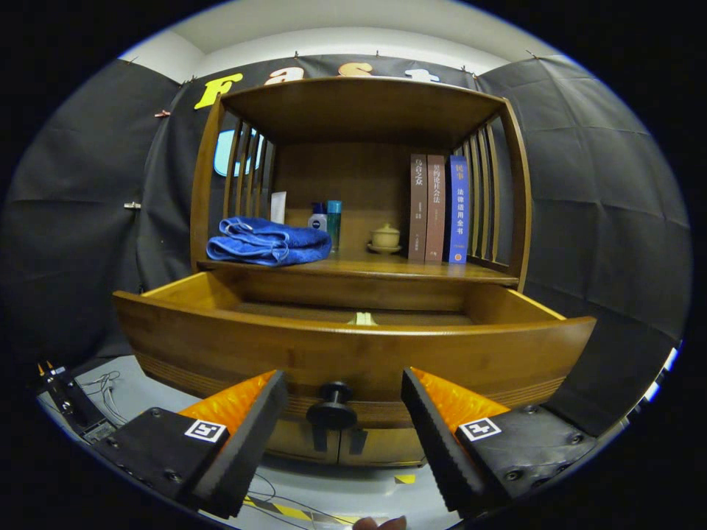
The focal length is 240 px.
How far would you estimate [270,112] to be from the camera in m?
0.414

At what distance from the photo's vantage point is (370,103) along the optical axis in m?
0.388

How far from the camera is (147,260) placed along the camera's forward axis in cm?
96.0

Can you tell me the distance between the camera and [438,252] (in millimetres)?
496

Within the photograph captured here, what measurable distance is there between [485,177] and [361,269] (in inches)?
14.34

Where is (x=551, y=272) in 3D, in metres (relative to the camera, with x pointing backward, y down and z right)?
(-0.688, 0.022, 0.752)

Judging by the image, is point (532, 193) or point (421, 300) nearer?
point (421, 300)

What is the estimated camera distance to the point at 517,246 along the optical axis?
323 millimetres

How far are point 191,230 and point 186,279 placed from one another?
0.105 m

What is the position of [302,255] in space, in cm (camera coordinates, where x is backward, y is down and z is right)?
(-37.8, -1.7, -8.1)

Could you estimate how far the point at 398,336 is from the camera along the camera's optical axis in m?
0.157

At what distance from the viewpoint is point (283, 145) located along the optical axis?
639 mm

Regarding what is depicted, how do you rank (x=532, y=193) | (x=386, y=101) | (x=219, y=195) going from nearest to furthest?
1. (x=386, y=101)
2. (x=532, y=193)
3. (x=219, y=195)

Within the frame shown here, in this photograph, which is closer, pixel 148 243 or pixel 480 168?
pixel 480 168

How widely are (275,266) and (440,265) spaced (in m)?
0.292

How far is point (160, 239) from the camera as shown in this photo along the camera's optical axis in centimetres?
97.1

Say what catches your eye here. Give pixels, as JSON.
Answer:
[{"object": "round black drawer knob", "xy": [333, 413]}]

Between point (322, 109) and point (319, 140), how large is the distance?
0.200 m
